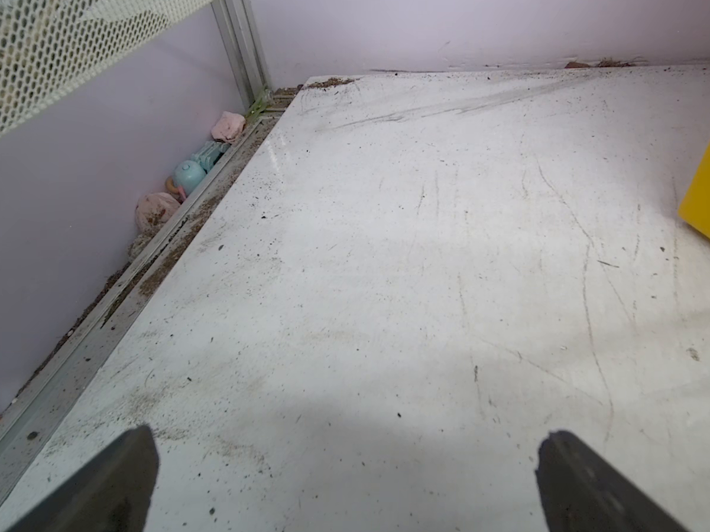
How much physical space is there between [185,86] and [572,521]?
0.43m

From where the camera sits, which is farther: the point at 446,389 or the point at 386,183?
the point at 386,183

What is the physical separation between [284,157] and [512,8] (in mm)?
249

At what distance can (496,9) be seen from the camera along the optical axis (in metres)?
0.36

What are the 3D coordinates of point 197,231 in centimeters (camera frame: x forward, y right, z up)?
(31.0, -12.3, 2.7)

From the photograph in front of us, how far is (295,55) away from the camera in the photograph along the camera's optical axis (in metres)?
0.45

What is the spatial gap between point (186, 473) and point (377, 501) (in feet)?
0.29

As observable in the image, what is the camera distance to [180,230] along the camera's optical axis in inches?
12.88

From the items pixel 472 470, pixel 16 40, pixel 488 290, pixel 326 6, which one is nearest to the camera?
pixel 16 40

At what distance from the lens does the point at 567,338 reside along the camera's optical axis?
19.9 centimetres

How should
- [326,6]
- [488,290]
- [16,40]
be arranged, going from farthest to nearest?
[326,6]
[488,290]
[16,40]

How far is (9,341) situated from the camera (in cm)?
27.4

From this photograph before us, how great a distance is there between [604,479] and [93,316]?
0.31m

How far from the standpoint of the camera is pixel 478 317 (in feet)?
0.70

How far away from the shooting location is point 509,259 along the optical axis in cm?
23.5

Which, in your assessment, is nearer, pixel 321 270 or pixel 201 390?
pixel 201 390

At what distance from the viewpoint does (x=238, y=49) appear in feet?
1.45

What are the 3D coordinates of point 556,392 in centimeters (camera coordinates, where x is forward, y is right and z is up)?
(18.5, 9.0, -5.2)

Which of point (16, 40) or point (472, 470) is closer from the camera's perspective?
point (16, 40)

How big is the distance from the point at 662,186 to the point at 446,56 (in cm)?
23.7

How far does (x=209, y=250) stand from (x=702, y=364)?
28.1 cm

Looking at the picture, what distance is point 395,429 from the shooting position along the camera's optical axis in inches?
7.32

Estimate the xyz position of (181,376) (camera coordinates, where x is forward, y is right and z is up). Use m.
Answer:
(0.221, -0.094, -0.055)
